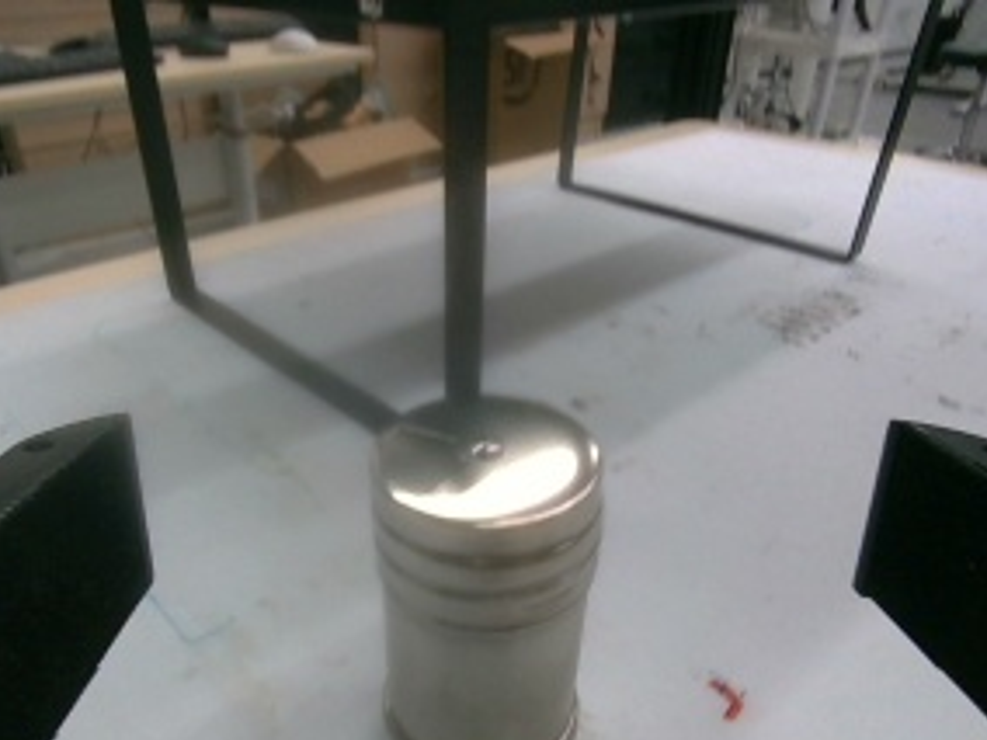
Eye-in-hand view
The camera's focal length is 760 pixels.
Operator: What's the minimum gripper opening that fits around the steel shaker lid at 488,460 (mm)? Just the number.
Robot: 37
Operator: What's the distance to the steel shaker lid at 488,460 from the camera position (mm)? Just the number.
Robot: 129
